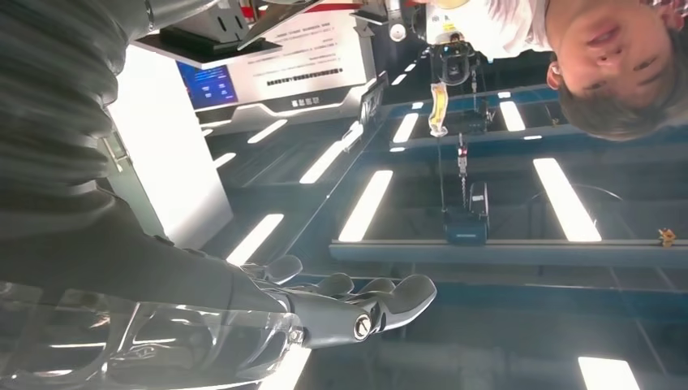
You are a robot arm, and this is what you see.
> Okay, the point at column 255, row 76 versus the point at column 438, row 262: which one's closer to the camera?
The point at column 438, row 262
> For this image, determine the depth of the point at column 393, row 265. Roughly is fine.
2.5m
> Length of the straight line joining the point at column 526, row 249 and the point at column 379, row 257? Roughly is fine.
1.0m
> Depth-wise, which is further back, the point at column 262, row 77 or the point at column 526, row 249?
The point at column 262, row 77
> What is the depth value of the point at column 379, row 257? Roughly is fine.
2.5m
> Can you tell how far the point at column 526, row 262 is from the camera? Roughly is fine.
2.3m
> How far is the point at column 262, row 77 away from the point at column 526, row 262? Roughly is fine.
4.3m
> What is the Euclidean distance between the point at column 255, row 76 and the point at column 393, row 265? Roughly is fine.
3.8m
